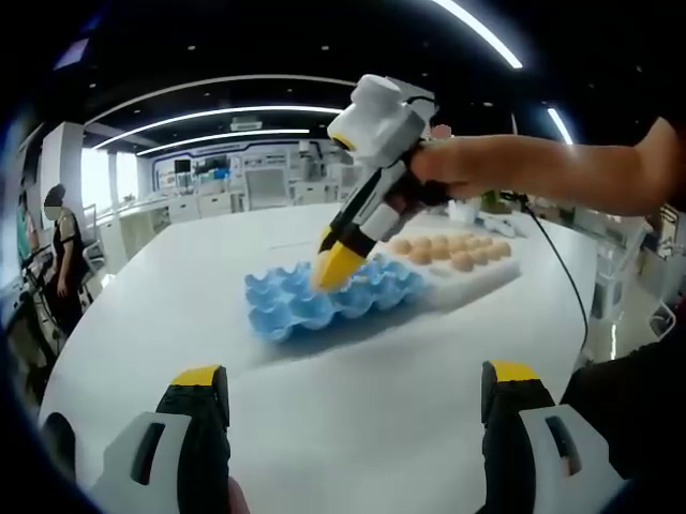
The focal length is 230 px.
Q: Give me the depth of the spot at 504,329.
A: 245 millimetres.
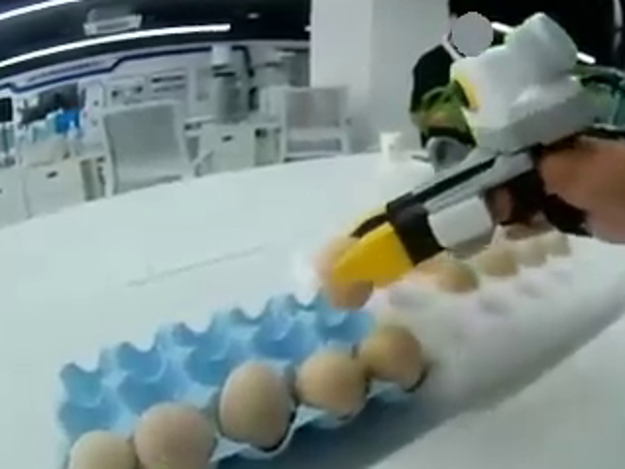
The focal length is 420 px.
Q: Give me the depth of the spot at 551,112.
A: 198 millimetres.
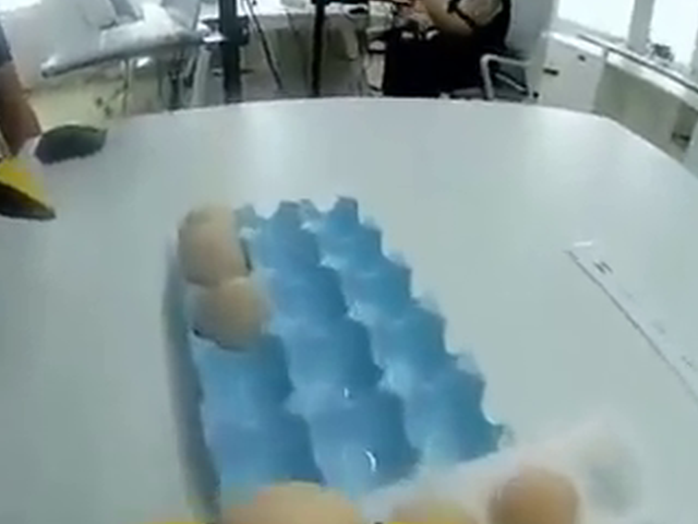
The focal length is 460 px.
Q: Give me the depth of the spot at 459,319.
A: 323 millimetres.
